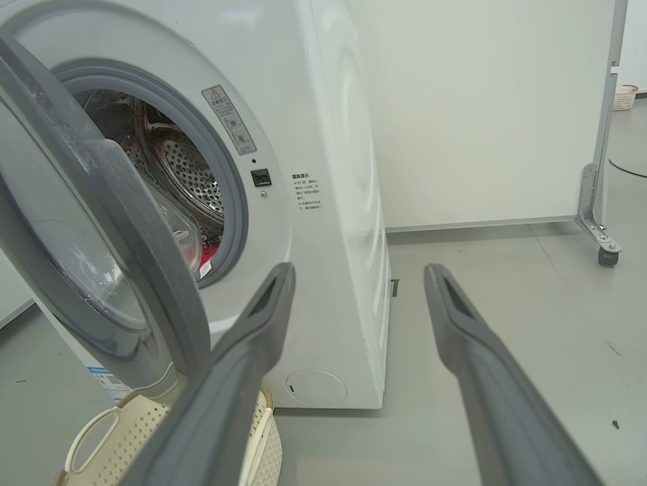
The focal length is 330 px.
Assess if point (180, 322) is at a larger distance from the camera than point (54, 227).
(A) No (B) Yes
(A)
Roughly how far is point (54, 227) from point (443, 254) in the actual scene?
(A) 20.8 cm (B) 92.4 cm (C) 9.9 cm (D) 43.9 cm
(B)
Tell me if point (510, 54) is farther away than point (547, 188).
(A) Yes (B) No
(B)
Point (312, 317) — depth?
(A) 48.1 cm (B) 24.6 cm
(A)
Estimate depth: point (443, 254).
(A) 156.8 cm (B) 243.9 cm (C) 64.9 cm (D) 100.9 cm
(D)
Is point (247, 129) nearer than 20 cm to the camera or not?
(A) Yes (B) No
(B)
